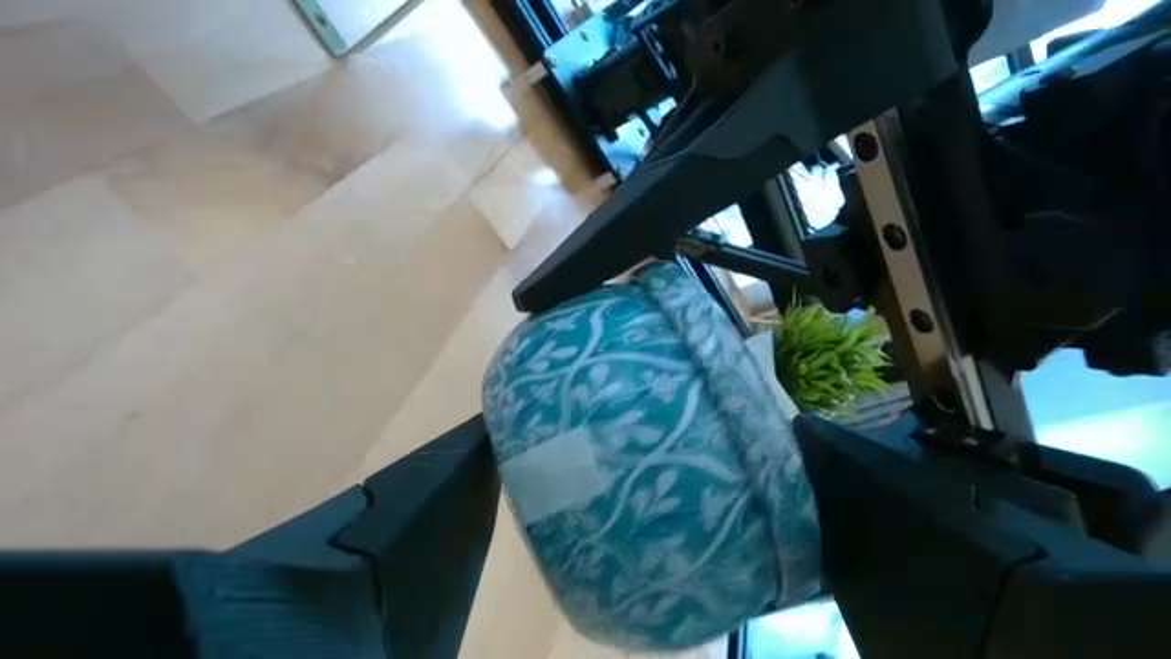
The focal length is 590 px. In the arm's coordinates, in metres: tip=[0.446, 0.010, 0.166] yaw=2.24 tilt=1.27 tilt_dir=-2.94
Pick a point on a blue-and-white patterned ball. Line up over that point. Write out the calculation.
Blue-and-white patterned ball: pixel (644, 445)
Going straight down, the gripper lands at: (195, 584)
Offset right in the image ≈ -0.022 m, ignoring height (the point only appears right of the landing spot because of the viewpoint)
Offset up in the image ≈ -0.015 m, ignoring height (the point only appears above the landing spot because of the viewpoint)
Image right, in the arm's axes = (cos(yaw), sin(yaw)) = (cos(2.24), sin(2.24)) = (-0.620, 0.784)
Image up, in the arm's axes = (-sin(yaw), cos(yaw)) = (-0.784, -0.620)
Move = offset right · image right + offset up · image up = -0.022 · (-0.620, 0.784) + (-0.015) · (-0.784, -0.620) = (0.025, -0.008) m
New position = tip + move = (0.446, 0.010) + (0.025, -0.008) = (0.471, 0.002) m
Length of the move = √(0.025² + (-0.008)²) = 0.026 m
Already lined up (within 0.02 m)? 0.026 ≥ 0.02, so no
